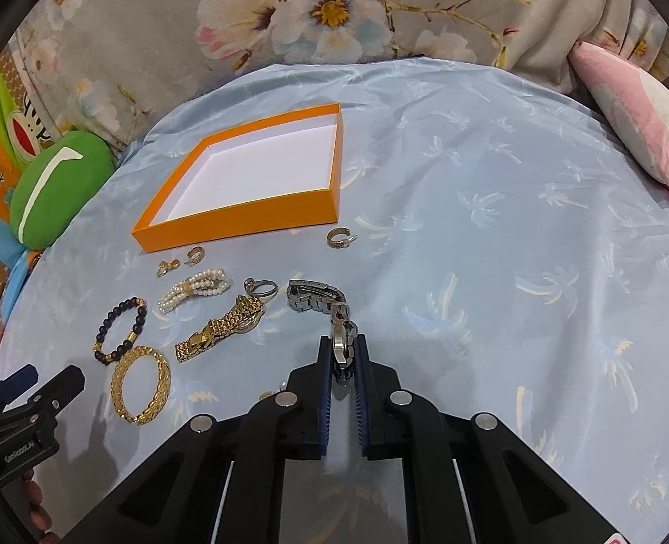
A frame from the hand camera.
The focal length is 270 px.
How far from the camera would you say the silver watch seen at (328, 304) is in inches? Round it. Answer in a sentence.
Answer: The camera's distance to the silver watch seen at (328, 304) comes out to 6 inches.
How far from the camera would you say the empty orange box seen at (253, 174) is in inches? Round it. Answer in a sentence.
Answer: The camera sees the empty orange box seen at (253, 174) at a depth of 11 inches.
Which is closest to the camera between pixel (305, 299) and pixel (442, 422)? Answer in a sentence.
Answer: Of pixel (305, 299) and pixel (442, 422), the camera is closer to pixel (442, 422).
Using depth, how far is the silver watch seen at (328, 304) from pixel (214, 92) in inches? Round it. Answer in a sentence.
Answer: The silver watch seen at (328, 304) and pixel (214, 92) are 19 inches apart.
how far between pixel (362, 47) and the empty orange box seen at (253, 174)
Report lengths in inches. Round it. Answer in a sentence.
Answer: The distance of pixel (362, 47) from the empty orange box seen at (253, 174) is about 14 inches.
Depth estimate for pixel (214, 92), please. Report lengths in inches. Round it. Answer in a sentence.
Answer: Measured from the camera, pixel (214, 92) is 15 inches away.
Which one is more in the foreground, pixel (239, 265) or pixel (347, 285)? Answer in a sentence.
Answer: For pixel (239, 265) versus pixel (347, 285), closer to the camera is pixel (347, 285).
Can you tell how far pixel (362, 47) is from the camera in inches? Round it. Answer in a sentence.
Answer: From the viewpoint of this photo, pixel (362, 47) is 16 inches away.
